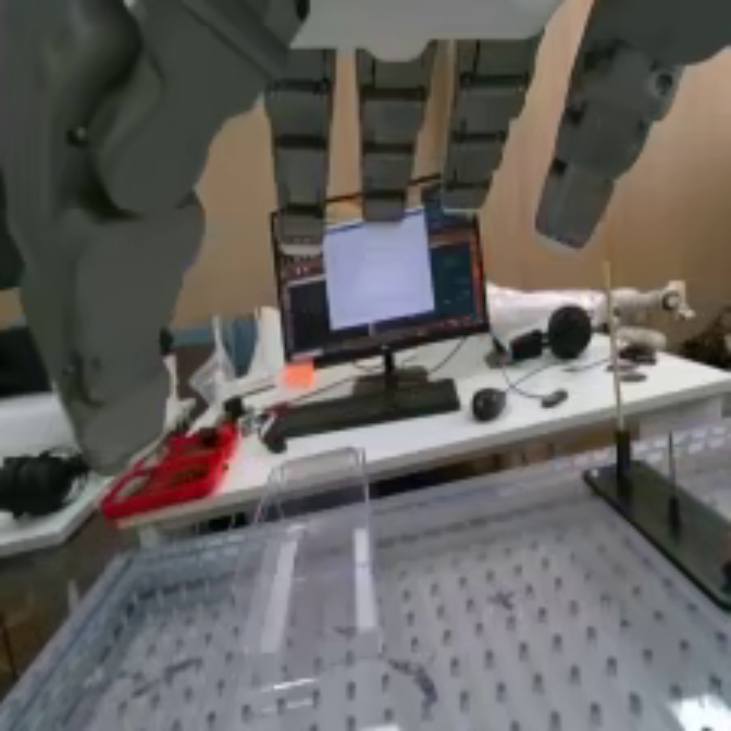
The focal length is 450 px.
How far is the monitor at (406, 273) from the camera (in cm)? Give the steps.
Real size ≈ 51.4 cm
Opposite edges: (283, 301), (481, 257)
Size in pixels = √((481 − 283)² + (301 − 257)²) = 203 px
Distance = focal length × real size / size in pixels = 450 × 51.4 / 203 = 113.9 cm
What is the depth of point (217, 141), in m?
2.65
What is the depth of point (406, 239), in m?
1.14
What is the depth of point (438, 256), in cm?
113.7
